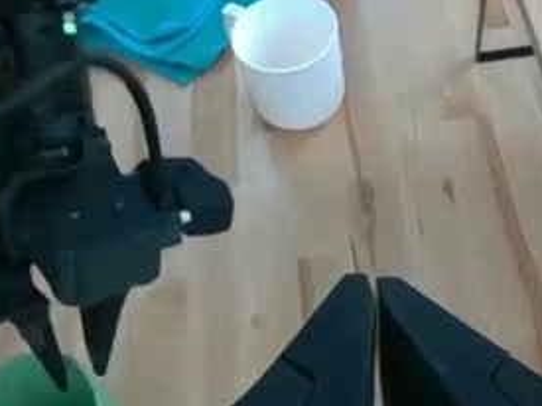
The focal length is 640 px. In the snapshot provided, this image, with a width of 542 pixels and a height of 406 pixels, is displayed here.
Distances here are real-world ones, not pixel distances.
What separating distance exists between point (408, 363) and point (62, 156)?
9.57 inches

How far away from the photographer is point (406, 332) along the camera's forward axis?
0.276ft

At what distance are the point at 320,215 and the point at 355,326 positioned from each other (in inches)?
17.39

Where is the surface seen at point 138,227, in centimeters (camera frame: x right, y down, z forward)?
(-5.6, 1.1, 28.3)

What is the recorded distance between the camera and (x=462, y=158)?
52.3cm

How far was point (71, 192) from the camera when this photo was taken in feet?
0.960

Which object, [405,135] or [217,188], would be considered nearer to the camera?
[217,188]

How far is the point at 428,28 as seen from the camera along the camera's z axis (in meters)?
0.601

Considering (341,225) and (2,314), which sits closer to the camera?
(2,314)

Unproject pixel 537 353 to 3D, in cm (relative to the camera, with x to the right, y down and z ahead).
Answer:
(18.7, 10.6, 43.5)

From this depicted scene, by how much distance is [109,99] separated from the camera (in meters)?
0.633

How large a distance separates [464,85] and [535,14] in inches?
6.46

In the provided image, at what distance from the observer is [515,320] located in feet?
1.474

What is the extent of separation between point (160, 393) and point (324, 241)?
0.167m

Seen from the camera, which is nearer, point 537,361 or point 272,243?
point 537,361

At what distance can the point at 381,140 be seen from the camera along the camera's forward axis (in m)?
0.547

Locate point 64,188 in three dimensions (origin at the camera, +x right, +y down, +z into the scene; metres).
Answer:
(-0.091, -0.007, 0.294)

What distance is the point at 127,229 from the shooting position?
28.1 cm

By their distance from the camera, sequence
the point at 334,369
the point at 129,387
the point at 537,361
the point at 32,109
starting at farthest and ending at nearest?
1. the point at 129,387
2. the point at 537,361
3. the point at 32,109
4. the point at 334,369

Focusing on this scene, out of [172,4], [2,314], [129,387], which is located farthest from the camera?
[172,4]

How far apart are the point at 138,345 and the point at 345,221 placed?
0.186m

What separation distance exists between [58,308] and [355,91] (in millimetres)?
313

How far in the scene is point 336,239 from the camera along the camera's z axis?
50.9 cm
